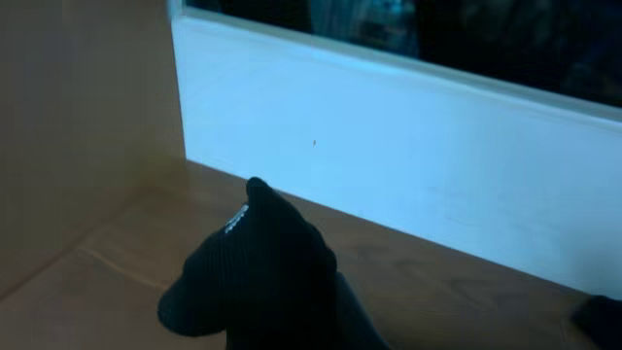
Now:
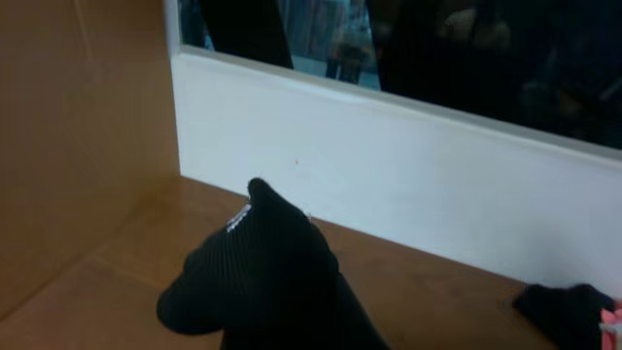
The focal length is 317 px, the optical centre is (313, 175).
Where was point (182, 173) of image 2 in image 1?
[188, 157]
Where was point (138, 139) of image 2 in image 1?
[135, 117]
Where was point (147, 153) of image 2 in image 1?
[146, 133]
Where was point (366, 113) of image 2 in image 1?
[402, 87]
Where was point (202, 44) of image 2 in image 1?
[208, 5]
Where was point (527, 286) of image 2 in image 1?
[589, 297]
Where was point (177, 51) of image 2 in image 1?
[179, 14]
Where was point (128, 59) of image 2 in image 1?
[119, 20]
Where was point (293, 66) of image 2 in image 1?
[313, 30]
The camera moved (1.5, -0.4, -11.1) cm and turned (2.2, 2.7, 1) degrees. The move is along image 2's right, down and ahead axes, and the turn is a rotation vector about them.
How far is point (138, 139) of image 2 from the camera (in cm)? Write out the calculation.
Match in image 1: (135, 117)
Lens distortion: small
Without the rotation = (135, 117) rotated by (-2.2, -2.7, -1) degrees = (115, 131)
Shift in x = 115 - 138 = -23 px
Pixels from centre = 115 - 313 = -198 px
Depth = (focal length × move right - pixels from centre × move ahead) / shift = (317 × 1.5 - (-198) × (-11.1)) / (-23) = (475.5 - 2197.8) / (-23) = -1722.3 / (-23) = 74.9 cm
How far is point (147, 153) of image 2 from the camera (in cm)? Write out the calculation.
Match in image 1: (146, 133)
Lens distortion: small
Without the rotation = (146, 133) rotated by (-2.2, -2.7, -1) degrees = (127, 147)
Shift in x = 127 - 147 = -20 px
Pixels from centre = 127 - 313 = -186 px
Depth = (focal length × move right - pixels from centre × move ahead) / shift = (317 × 1.5 - (-186) × (-11.1)) / (-20) = (475.5 - 2064.6) / (-20) = -1589.1 / (-20) = 79.5 cm
